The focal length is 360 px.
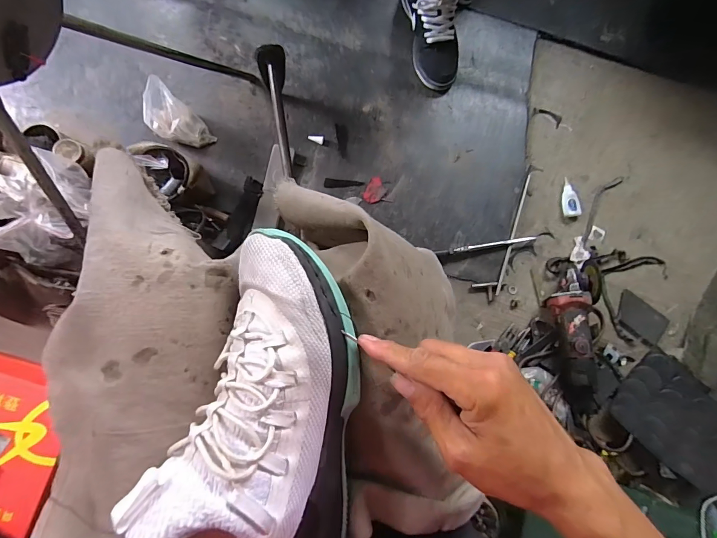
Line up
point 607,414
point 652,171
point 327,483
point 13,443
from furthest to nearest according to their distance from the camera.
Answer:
1. point 652,171
2. point 607,414
3. point 13,443
4. point 327,483

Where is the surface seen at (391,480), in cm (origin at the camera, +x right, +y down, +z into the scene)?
(2.8, 17.7, 30.5)

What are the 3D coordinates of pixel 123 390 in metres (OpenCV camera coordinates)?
(-0.170, 0.088, 0.264)

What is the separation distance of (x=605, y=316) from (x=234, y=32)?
0.951m

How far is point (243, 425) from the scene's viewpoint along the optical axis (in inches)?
9.46

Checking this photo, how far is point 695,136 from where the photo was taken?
2.419 feet

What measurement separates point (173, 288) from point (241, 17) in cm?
71.8

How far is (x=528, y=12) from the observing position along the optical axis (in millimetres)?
793

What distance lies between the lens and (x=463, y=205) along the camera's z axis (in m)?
0.770

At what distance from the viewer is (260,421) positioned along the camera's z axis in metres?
0.242

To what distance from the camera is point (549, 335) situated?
0.732 m

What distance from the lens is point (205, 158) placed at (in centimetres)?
72.0

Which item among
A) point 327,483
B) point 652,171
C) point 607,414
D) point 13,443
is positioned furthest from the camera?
point 652,171

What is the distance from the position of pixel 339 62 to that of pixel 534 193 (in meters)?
0.492

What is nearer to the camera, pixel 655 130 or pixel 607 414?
pixel 607 414

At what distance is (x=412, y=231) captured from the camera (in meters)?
0.756

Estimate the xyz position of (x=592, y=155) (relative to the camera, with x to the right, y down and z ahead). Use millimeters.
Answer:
(504, -244, 785)

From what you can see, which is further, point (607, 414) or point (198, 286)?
point (607, 414)

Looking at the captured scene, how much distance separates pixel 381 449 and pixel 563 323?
0.550 m

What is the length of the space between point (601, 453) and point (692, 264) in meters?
0.409

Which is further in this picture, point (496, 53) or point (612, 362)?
point (496, 53)

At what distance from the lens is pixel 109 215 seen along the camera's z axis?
0.280 meters

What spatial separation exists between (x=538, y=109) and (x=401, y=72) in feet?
1.009
